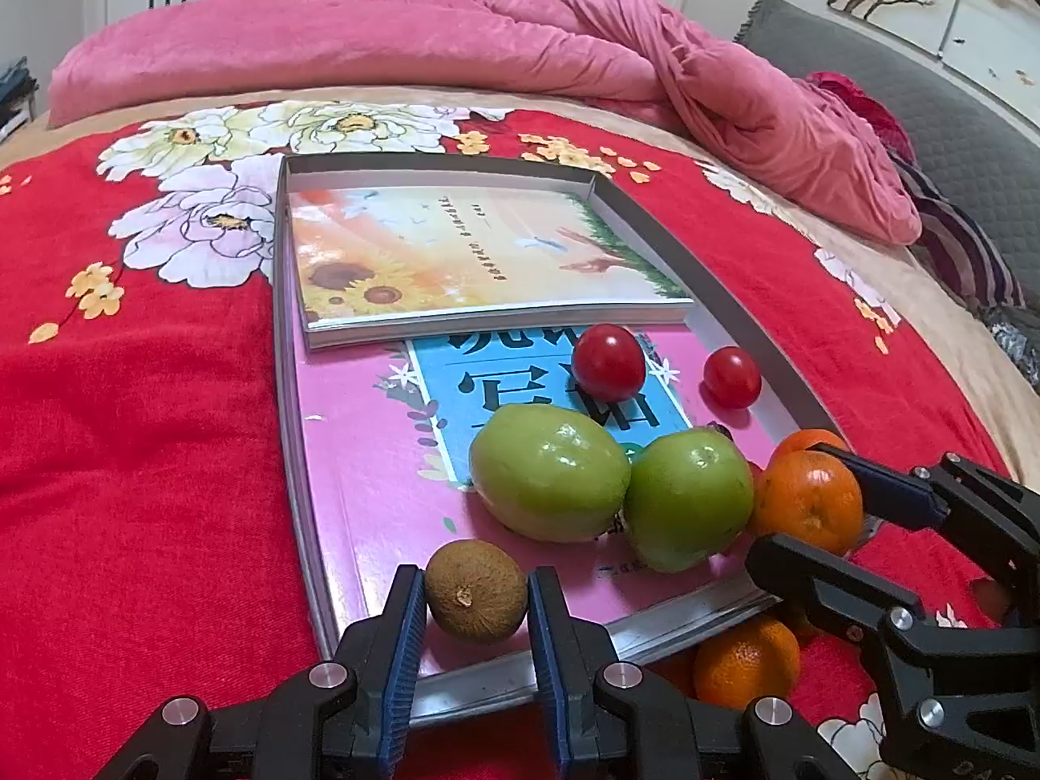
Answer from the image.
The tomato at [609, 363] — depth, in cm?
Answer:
18.5 centimeters.
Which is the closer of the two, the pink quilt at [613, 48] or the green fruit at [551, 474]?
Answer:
The green fruit.
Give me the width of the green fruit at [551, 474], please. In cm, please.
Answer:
4.7 centimeters.
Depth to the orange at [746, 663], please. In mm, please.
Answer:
126 millimeters.
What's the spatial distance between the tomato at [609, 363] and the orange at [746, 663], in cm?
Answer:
12.0 centimeters.
